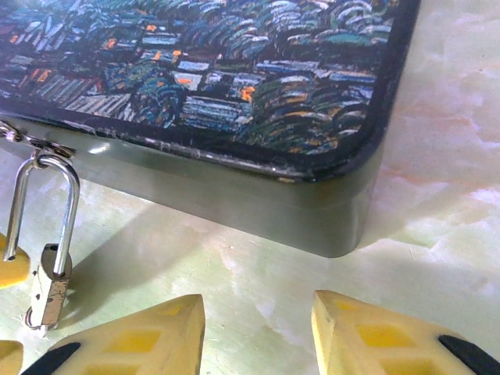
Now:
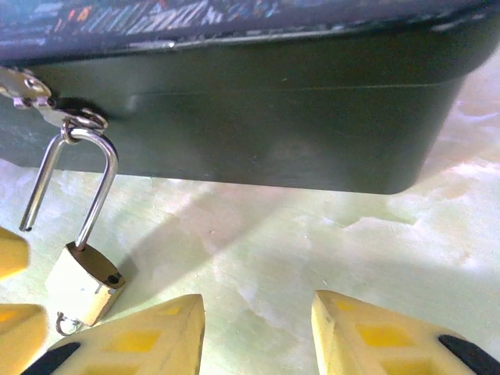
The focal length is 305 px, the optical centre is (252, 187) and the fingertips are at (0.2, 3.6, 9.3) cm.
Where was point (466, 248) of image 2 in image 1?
[484, 273]
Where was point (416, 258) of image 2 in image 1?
[434, 281]
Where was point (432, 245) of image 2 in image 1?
[450, 268]
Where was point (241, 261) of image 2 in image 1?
[260, 277]
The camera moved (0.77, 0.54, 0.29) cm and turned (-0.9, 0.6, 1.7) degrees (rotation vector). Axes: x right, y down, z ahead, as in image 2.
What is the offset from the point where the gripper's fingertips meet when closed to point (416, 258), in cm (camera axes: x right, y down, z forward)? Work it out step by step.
In image 1: (434, 281)
Lens distortion: small
Corrected for the turn = (434, 281) rotated by (0.9, -0.6, -1.7) degrees = (431, 270)
Shift in x = 431 - 416 = 15 px
Pixels from centre = 431 - 252 = 179 px
Depth = (focal length * move right - pixels from centre * move ahead) / shift = (305 * 0.77 - 179 * 0.29) / 15 = (234.85 - 51.91) / 15 = 182.94 / 15 = 12.2 cm
Right of the camera: about 6.7 cm
Down from the camera: about 2.9 cm
Offset = (right, down, depth) - fingertips = (6.7, 2.9, 12.2) - (0.2, 3.6, 9.3) = (6.5, -0.7, 2.9) cm
Between the fingers? no
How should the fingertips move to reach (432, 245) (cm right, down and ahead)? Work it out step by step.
In image 1: (450, 268)
Lens distortion: small
Corrected for the turn = (450, 268) rotated by (0.9, -0.6, -1.7) degrees = (447, 257)
Shift in x = 447 - 432 = 15 px
Pixels from centre = 447 - 252 = 195 px
Depth = (focal length * move right - pixels from centre * move ahead) / shift = (305 * 0.77 - 195 * 0.29) / 15 = (234.85 - 56.55) / 15 = 178.3 / 15 = 11.9 cm
Right of the camera = (x - centre x) * depth / focal length = (432 - 252) * 11.9 / 305 = 7.0 cm
Down from the camera = (y - centre y) * depth / focal length = (245 - 187) * 11.9 / 305 = 2.3 cm
Offset = (right, down, depth) - fingertips = (7.0, 2.3, 11.9) - (0.2, 3.6, 9.3) = (6.8, -1.3, 2.6) cm
Between the fingers? no
